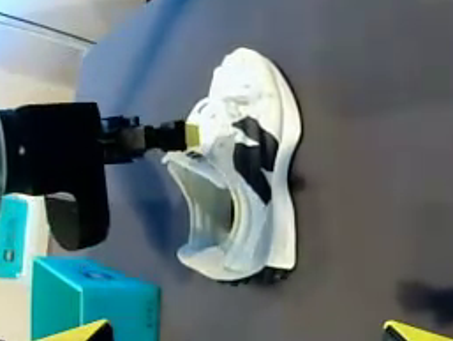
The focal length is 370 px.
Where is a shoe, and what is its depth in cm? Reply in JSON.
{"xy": [230, 179], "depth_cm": 37.3}
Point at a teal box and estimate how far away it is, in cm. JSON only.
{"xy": [124, 297], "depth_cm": 54.6}
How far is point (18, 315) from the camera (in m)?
2.166
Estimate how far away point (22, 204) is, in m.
1.608
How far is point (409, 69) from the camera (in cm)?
34.6
